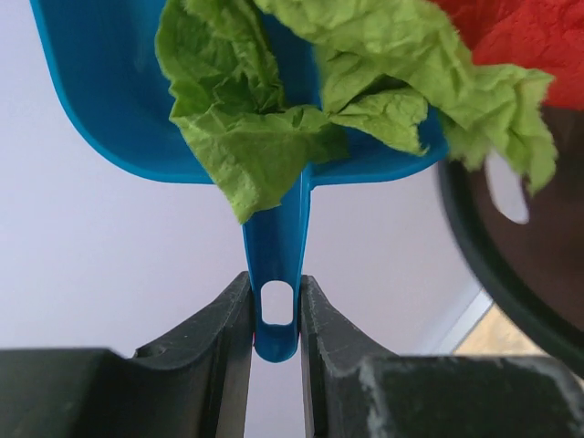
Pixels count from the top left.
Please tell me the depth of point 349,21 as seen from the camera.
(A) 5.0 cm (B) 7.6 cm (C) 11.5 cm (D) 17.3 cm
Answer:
B
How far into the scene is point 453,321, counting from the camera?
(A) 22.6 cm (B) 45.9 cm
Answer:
B
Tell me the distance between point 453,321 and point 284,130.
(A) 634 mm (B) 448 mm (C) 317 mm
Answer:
B
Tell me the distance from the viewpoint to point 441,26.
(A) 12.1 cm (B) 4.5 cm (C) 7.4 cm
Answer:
C
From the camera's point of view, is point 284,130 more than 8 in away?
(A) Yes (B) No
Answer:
B
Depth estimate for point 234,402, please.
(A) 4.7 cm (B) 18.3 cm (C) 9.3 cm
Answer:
C
